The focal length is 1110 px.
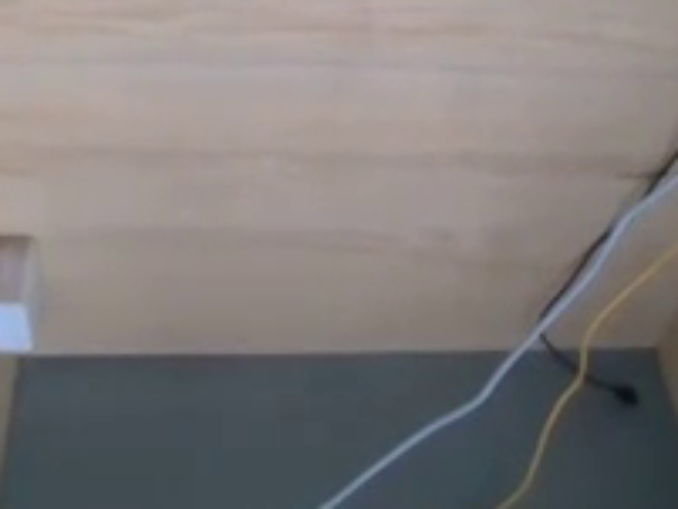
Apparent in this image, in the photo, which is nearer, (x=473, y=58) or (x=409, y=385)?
(x=473, y=58)

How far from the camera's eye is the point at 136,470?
4.195ft

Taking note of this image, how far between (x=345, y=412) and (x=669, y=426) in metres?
0.40

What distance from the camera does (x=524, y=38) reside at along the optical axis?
103.6cm

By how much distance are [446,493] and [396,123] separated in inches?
17.85

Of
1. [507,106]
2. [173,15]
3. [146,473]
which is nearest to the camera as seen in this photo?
[173,15]

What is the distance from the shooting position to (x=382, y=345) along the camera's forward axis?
1.40m

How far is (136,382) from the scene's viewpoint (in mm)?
1344

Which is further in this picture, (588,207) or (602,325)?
(602,325)

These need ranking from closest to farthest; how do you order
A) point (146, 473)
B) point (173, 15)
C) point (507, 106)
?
point (173, 15)
point (507, 106)
point (146, 473)

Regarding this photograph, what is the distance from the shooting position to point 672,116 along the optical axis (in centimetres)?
113.1

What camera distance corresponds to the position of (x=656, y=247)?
4.228ft

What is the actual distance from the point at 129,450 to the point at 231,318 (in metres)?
0.19

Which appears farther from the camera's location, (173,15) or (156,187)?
(156,187)

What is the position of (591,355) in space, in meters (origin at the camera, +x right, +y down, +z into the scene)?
(0.318, 0.128, 1.428)

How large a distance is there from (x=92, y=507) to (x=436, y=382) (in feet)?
1.43

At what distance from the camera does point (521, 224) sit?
1.24 meters

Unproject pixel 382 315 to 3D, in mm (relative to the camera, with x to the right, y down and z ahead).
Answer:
(52, 74, 1347)

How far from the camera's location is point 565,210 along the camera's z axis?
4.037 ft

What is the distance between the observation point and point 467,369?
1401 mm

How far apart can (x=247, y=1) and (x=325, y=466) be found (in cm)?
57.7

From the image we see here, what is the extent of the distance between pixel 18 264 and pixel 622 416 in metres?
0.74

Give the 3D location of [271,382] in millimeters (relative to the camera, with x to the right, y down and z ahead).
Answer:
(-83, 156, 1362)
